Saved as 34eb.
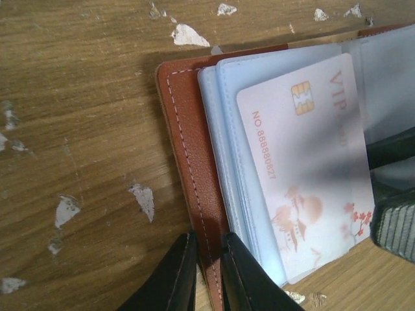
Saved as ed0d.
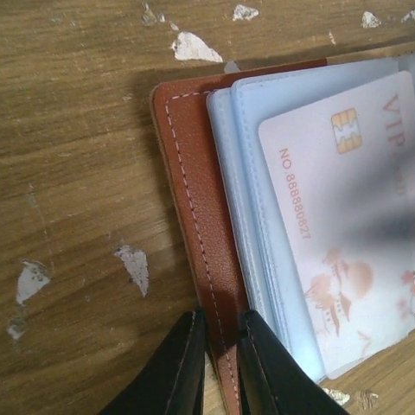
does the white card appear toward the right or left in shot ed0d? right
